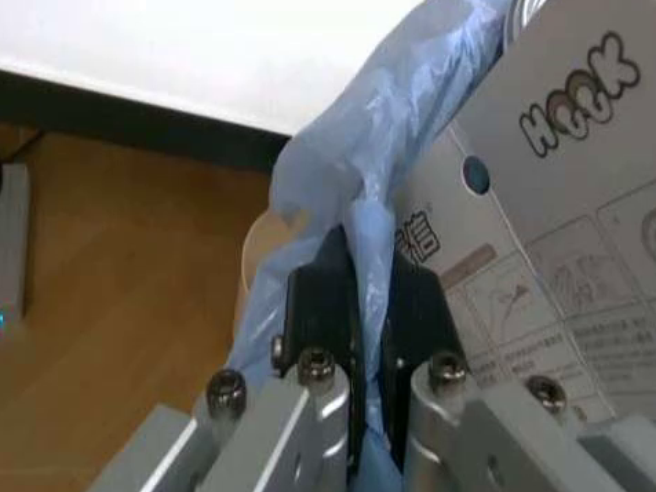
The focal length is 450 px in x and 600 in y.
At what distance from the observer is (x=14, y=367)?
2.670 ft

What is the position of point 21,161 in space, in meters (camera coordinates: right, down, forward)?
(-0.674, -0.138, 0.964)

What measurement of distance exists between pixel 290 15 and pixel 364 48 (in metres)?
0.044

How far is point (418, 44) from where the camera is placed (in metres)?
0.136

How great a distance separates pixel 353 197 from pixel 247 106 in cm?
10.7

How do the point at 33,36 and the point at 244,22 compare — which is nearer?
the point at 33,36

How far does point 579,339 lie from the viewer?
0.112 meters

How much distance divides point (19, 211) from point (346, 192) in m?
0.985

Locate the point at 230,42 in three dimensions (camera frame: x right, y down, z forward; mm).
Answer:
(-48, -75, 221)

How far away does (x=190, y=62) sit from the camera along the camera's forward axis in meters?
0.208

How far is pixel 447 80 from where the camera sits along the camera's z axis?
0.133m

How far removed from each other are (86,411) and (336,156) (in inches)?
34.47

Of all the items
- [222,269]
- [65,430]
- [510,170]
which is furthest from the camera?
[222,269]

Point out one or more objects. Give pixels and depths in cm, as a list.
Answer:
- crinkly light-blue bag (378, 131): 12.6 cm

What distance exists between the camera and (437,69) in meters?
0.133

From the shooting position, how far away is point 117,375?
0.873 m

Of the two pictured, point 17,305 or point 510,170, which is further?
point 17,305

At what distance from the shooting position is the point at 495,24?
138 mm
